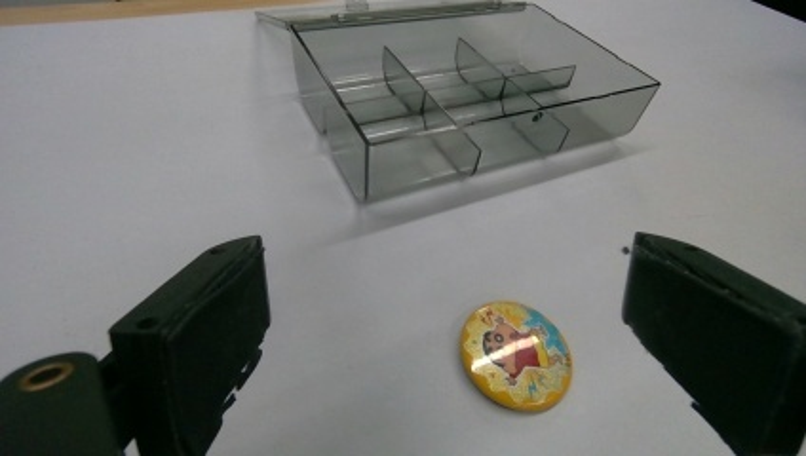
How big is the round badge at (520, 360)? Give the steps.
Physical span ≈ 4.5 cm
Opposite edges: (473, 313), (560, 400)
Span in pixels = √((560 − 473)² + (400 − 313)²) = 123 px
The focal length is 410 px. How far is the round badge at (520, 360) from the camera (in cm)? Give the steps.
Distance from the camera = focal length × physical span ÷ span in pixels = 410 × 4.5 ÷ 123 = 15.0 cm
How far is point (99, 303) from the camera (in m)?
0.16
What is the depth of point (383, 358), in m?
0.16
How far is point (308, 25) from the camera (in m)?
0.25
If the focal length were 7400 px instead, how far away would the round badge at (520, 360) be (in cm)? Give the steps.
Distance from the camera = focal length × physical span ÷ span in pixels = 7400 × 4.5 ÷ 123 = 270.7 cm
